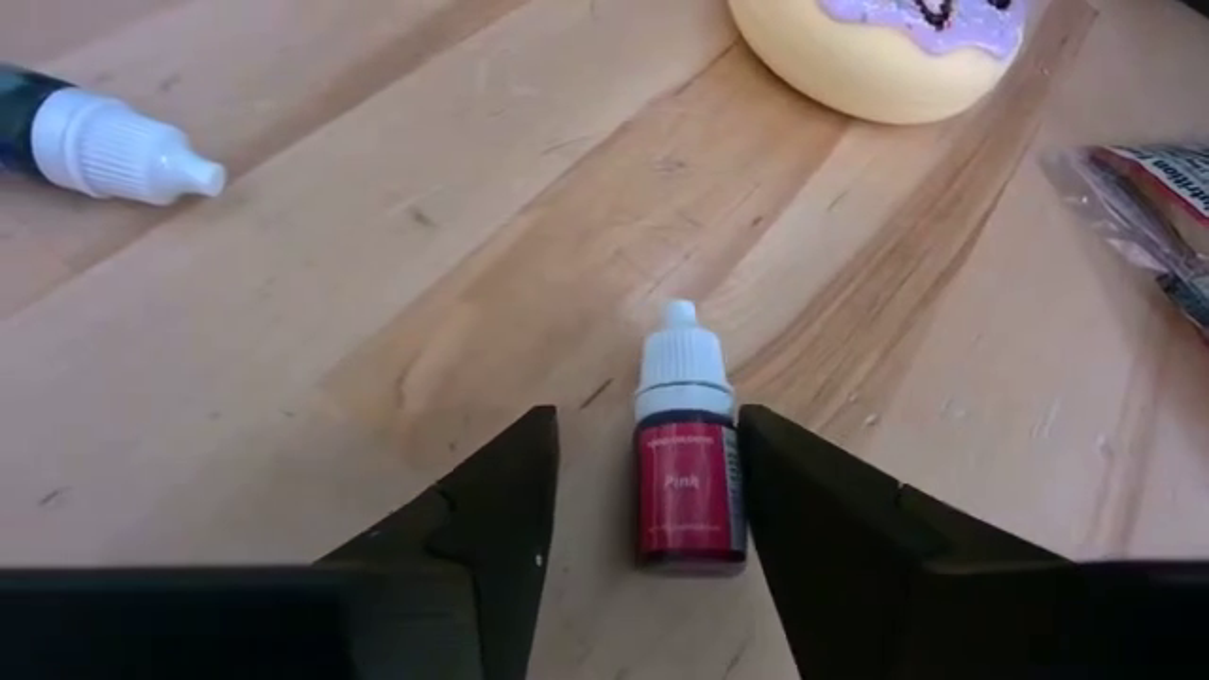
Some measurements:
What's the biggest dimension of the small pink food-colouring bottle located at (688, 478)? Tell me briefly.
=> I make the small pink food-colouring bottle located at (688, 478) about 2.0 in.
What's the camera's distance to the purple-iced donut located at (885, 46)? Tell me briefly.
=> Approximately 5.8 in.
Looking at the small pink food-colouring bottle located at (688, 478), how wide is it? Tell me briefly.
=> Somewhere near 0.7 in.
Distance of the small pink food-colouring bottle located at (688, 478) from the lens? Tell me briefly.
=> 3.9 in.
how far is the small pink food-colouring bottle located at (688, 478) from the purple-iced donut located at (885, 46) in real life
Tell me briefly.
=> About 4.6 in, straight-line.
